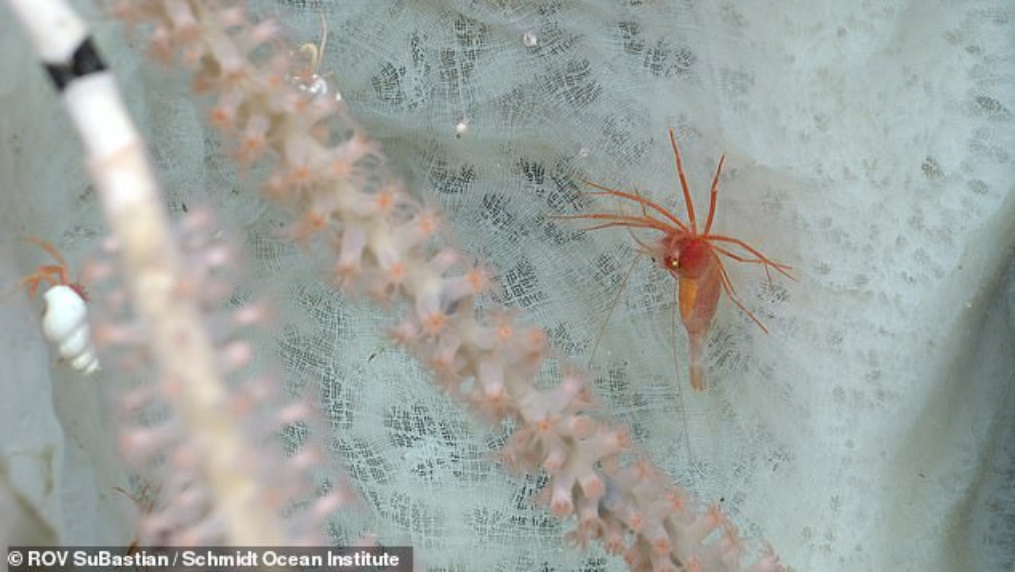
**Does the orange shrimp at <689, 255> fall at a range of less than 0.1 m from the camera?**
nope

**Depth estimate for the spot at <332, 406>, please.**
0.304 m

